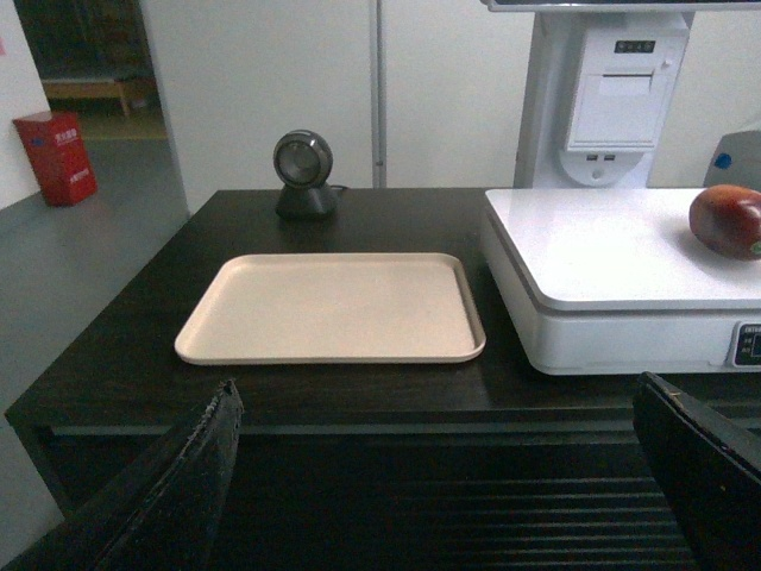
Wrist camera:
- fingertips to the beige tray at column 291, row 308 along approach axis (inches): 15
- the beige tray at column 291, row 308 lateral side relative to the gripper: left
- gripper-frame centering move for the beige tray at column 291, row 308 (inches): left 5, down 8
